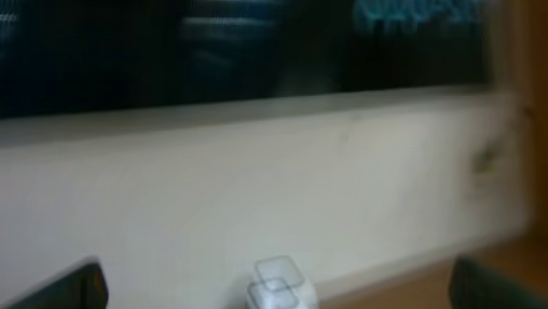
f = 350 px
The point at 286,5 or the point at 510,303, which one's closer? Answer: The point at 510,303 is closer to the camera.
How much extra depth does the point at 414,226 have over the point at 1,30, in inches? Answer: Something like 12.7 inches.
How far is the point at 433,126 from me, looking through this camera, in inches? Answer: Roughly 33.6 inches.
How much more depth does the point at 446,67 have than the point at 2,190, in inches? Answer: The point at 446,67 is farther by 12.1 inches.
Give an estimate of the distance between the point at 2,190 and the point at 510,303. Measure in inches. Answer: About 26.3 inches apart.
